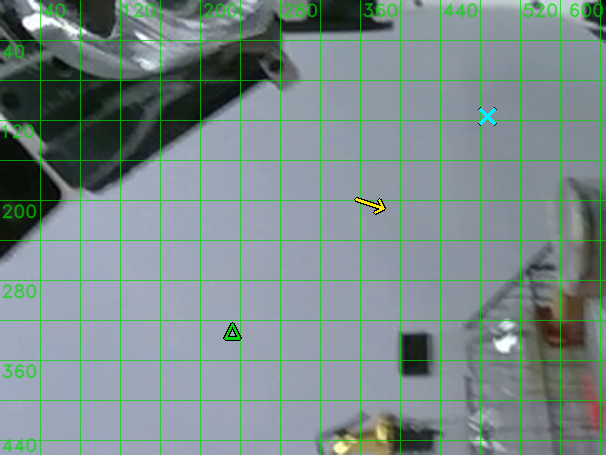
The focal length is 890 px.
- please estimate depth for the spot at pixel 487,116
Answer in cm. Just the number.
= 87.2
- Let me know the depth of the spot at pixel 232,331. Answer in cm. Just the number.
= 82.7
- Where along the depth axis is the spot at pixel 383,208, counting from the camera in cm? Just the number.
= 85.1
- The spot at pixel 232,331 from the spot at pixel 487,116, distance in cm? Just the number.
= 32.5
